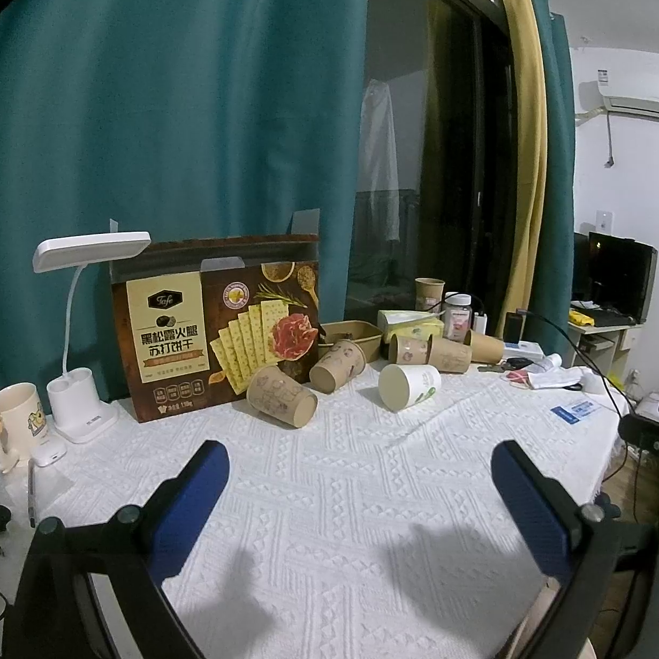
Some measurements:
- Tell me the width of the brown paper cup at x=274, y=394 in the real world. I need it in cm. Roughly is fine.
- 6 cm
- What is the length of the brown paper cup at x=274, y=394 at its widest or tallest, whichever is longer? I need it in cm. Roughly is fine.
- 10 cm
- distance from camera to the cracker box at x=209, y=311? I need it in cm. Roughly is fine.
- 44 cm
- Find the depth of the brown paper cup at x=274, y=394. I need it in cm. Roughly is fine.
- 44 cm
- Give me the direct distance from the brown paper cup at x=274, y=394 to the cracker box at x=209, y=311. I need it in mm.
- 153 mm
